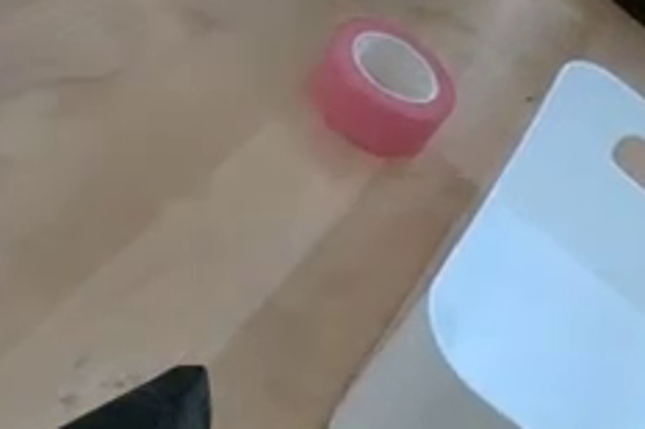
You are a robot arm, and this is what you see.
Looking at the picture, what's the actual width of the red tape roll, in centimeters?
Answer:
5.7
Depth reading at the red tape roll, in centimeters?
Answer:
40.3
